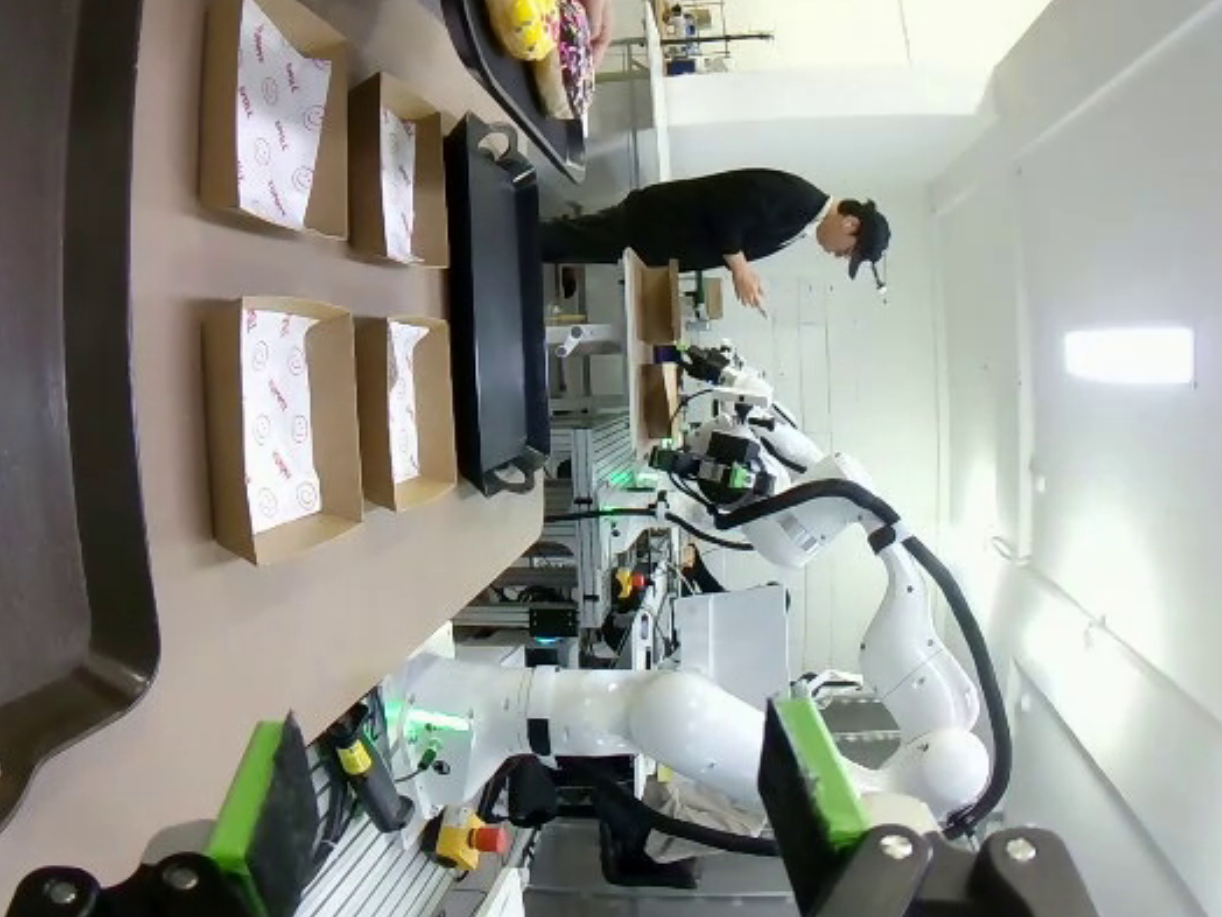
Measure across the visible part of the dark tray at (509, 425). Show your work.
Physical size ≈ 41.2 cm
Opposite edges: (488, 126), (505, 489)
Size in the image = √((505 - 488)² + (489 - 126)²) = 363 px
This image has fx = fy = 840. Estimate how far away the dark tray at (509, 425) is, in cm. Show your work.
Depth = focal length × physical size / size in the image = 840 × 41.2 / 363 = 95.3 cm
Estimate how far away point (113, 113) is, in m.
0.312
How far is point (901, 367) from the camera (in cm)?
445.3
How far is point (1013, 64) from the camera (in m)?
3.447
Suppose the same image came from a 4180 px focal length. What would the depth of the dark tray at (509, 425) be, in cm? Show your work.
Depth = focal length × physical size / size in the image = 4180 × 41.2 / 363 = 474.4 cm
